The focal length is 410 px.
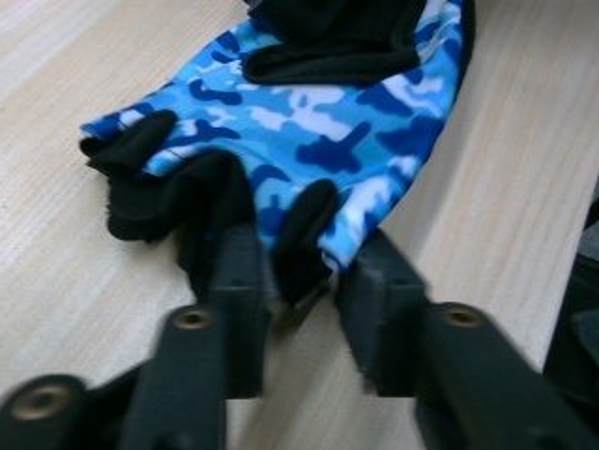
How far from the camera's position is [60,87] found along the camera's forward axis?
14.3 centimetres

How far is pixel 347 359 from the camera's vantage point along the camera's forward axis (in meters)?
0.103

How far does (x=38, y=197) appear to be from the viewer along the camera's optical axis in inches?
4.79

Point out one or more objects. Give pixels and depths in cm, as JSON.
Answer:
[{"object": "glove", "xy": [294, 120], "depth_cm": 11.7}]

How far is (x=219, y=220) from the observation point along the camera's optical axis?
9.1 centimetres

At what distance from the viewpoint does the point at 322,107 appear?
0.388ft

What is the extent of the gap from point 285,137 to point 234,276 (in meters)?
0.055

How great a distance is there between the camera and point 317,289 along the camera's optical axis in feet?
0.322

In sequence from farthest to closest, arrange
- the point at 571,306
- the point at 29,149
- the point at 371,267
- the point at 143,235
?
the point at 571,306 → the point at 29,149 → the point at 143,235 → the point at 371,267

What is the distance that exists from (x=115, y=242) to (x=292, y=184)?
0.059 m

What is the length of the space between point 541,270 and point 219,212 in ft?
0.293

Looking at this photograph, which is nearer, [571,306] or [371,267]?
[371,267]

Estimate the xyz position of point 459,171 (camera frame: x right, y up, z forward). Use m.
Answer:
(0.050, 0.017, 0.130)

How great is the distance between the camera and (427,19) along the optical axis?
0.130 m

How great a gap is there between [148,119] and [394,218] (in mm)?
77

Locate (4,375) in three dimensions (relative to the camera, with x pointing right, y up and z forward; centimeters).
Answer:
(-7.5, -3.9, 9.7)

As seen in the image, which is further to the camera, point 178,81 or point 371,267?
point 178,81

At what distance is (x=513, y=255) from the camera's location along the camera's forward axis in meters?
0.118
